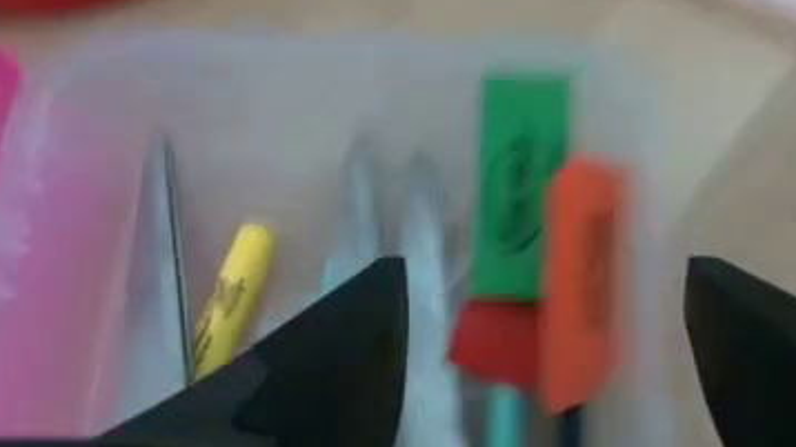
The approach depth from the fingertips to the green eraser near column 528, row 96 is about 0.05 m.
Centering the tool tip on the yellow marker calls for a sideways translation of 0.07 m to the left.
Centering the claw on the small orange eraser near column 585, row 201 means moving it 0.01 m to the right and 0.00 m up.
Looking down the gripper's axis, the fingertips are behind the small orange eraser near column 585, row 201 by 0.04 m.
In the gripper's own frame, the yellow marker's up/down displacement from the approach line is 0.03 m down.
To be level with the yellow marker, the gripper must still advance 0.04 m.
